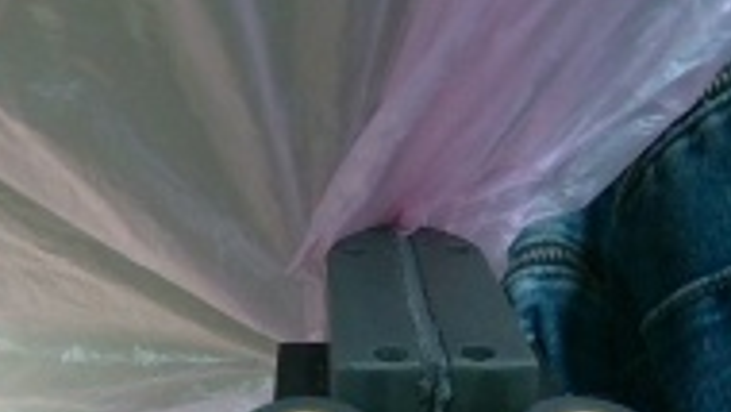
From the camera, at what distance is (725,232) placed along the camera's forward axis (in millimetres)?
205

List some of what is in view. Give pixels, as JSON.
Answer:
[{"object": "bag", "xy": [94, 117]}]

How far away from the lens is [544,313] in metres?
0.286

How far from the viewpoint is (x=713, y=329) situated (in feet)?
0.673

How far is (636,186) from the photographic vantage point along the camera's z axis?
246mm

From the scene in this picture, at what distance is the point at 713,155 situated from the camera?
0.698 feet

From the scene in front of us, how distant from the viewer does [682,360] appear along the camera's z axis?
0.215 metres

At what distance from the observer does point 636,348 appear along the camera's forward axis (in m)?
0.251
